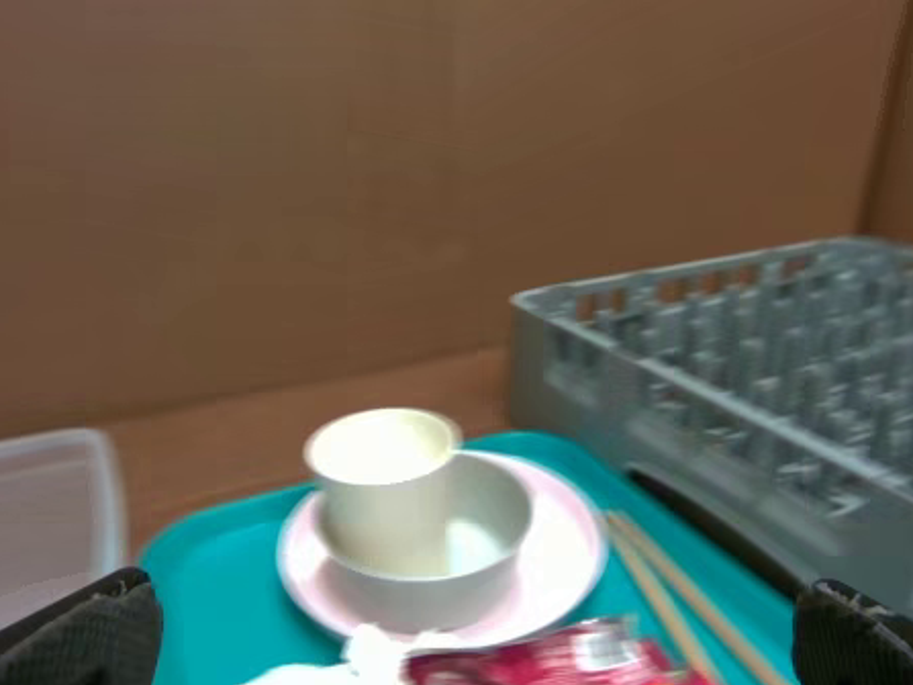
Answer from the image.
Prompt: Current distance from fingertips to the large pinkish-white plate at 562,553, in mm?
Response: I estimate 305mm.

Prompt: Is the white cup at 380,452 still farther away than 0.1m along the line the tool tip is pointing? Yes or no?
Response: yes

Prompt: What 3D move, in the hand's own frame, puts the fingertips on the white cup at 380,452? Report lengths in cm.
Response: Go 5.2cm left, 12.1cm down and 22.5cm forward.

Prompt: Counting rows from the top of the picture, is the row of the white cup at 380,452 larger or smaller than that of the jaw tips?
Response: The row number is smaller for the white cup at 380,452.

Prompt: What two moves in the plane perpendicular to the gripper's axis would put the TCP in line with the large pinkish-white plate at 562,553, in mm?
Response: Move 48mm right and 194mm down.

